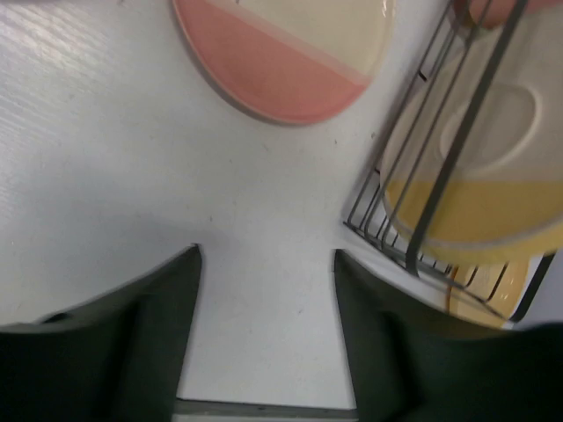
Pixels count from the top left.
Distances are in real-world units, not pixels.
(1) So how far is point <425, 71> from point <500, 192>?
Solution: around 0.207 metres
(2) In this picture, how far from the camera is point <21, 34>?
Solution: around 0.200 metres
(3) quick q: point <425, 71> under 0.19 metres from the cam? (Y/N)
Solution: N
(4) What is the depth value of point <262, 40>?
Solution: around 0.269 metres
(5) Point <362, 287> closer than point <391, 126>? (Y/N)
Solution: Y
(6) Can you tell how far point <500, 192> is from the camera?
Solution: around 0.223 metres
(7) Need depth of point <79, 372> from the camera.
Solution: around 0.062 metres
